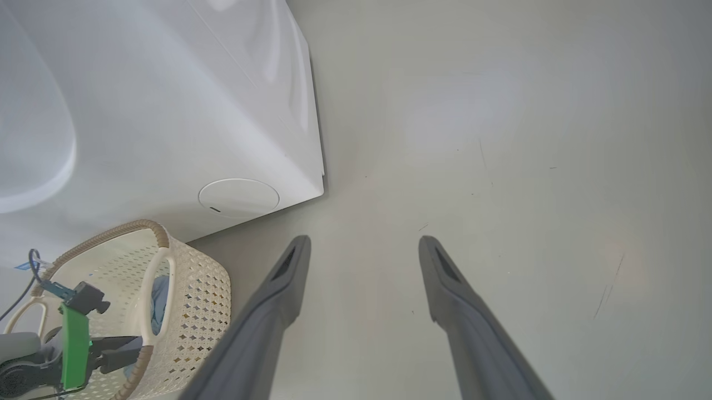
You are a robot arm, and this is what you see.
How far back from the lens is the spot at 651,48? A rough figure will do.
13 inches
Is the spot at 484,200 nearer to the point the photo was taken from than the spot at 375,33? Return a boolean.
true
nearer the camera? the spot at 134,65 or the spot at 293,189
the spot at 134,65
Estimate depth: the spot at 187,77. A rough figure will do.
9 inches
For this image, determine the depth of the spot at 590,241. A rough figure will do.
11 inches
